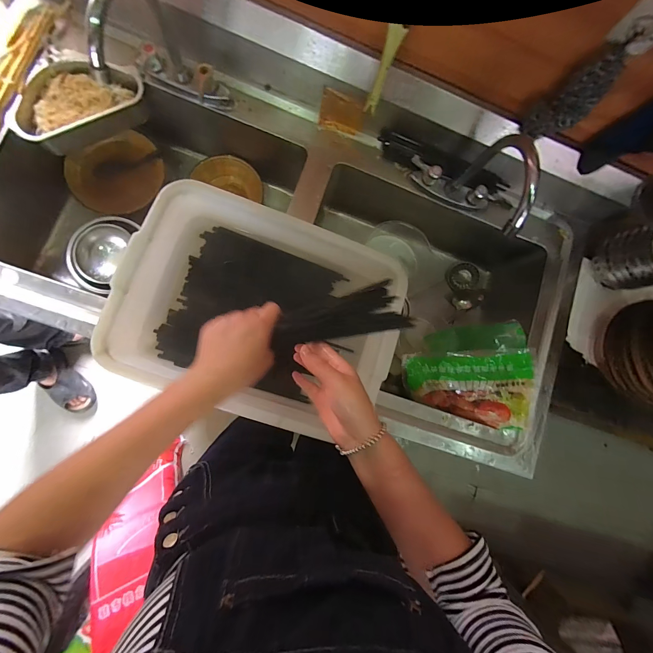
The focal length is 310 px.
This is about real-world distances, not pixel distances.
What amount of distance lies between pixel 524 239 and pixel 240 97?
0.640 metres

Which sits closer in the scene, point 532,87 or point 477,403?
point 532,87

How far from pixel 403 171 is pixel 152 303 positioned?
53.1 centimetres

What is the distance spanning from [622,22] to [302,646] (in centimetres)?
71.6

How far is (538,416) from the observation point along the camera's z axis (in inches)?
24.23

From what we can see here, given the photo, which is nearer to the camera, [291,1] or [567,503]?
[291,1]

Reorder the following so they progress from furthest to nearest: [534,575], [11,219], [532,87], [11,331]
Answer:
[534,575] → [11,331] → [11,219] → [532,87]

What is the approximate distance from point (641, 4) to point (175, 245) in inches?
27.13

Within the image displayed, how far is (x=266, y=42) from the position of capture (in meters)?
0.563

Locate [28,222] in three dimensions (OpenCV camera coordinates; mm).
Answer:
(-603, -211, 635)

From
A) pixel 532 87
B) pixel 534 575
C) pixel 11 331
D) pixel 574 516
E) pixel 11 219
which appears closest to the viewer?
pixel 532 87

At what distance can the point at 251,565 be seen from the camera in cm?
23.1

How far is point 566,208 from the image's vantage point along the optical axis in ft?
2.249

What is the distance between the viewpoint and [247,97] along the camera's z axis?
1.957 feet

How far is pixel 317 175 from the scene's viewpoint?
60.9 cm

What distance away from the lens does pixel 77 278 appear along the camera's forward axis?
0.648m

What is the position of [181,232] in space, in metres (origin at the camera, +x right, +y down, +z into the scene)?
(-0.241, -0.156, 0.522)

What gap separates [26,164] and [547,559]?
219.8cm

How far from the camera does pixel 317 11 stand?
0.526 meters

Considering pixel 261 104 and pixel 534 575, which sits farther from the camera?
pixel 534 575

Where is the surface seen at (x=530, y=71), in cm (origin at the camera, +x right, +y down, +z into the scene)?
(30.7, -38.4, 47.2)

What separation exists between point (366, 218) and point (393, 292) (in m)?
0.370

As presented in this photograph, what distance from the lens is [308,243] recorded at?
54.2 centimetres
